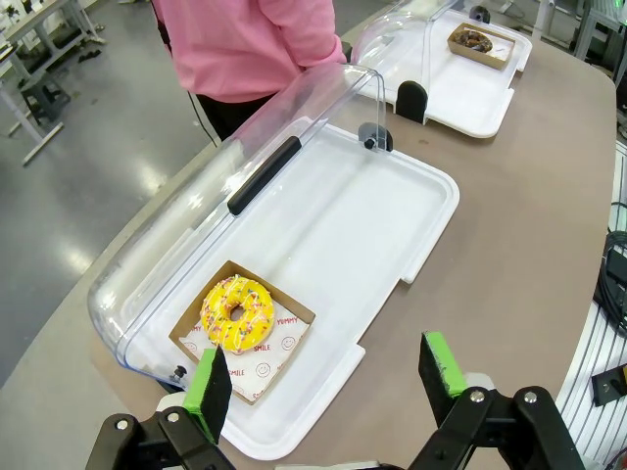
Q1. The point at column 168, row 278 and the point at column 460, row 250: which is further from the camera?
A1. point at column 460, row 250

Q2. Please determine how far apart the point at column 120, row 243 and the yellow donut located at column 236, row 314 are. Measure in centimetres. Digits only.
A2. 151.4

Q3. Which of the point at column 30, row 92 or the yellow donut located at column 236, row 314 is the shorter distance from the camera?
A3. yellow donut located at column 236, row 314

